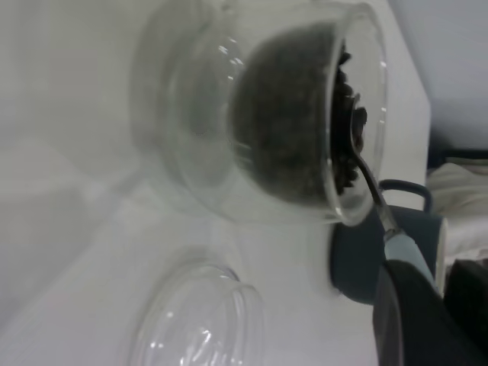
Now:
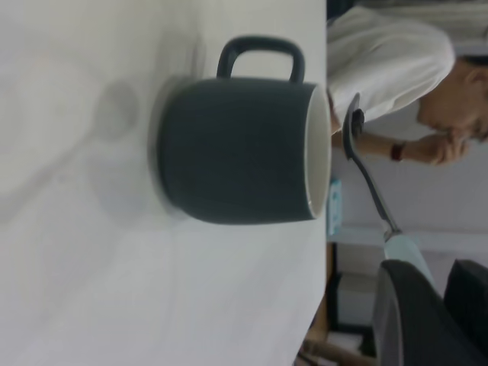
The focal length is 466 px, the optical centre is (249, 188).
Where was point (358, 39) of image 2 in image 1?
[451, 192]
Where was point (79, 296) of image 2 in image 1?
[291, 328]
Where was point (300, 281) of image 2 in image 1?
out of view
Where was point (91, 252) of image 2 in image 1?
[299, 302]
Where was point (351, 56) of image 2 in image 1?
[444, 205]
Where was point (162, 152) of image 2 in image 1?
[336, 250]
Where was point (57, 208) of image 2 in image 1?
[293, 269]
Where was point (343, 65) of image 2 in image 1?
[436, 212]
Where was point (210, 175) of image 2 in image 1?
[371, 269]
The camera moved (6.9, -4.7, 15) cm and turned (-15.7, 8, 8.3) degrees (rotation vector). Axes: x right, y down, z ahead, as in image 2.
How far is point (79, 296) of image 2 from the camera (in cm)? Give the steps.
Match in image 1: (291, 328)
Lens distortion: small
Corrected for the turn = (291, 328) rotated by (15.7, -8, -8.3) degrees = (235, 194)
Parallax in x = 235 − 79 = 156 px
Pixels from centre = 235 − 249 = -14 px
Depth = (focal length × move right − pixels from centre × move ahead) / parallax = (466 × 6.9 − (-14) × 15) / 156 = (3215.4 − (-210)) / 156 = 3425.4 / 156 = 22.0 cm
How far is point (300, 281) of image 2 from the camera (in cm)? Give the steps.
Match in image 1: out of view, so can't triangulate
Estimated depth ≈ 67.1 cm
